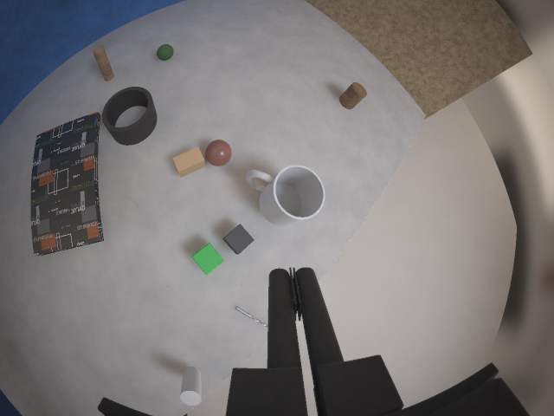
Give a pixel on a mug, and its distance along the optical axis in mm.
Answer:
[291,194], 372 mm

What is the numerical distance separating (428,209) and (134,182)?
6.483 feet

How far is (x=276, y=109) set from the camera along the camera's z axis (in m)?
0.40

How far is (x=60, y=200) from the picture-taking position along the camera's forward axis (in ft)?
0.77

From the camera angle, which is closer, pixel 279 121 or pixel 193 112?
pixel 193 112

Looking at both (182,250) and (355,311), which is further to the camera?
(355,311)

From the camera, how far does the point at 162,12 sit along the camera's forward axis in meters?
0.37

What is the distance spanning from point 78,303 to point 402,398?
2.29 meters

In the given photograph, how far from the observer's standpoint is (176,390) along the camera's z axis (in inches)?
9.75

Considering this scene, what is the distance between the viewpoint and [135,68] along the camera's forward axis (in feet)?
1.07

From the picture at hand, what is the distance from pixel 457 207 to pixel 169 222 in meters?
2.54

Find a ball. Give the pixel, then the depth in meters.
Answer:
(218, 152), 0.308 meters

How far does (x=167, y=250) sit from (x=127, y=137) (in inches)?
7.52

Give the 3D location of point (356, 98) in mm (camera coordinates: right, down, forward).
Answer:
(176, -244, 422)

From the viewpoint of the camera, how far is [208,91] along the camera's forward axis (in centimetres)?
36.5

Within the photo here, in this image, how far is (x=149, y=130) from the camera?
30.7 centimetres

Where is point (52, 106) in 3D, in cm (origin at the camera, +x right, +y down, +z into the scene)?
(-48.2, -21.8, 25.0)

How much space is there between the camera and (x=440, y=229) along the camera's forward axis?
1.58 meters

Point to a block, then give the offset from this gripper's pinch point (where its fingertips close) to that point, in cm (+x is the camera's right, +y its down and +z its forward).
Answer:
(238,239), offset (-6.4, 0.2, 17.0)

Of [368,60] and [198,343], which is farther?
[368,60]

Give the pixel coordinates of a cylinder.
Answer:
(191,386)
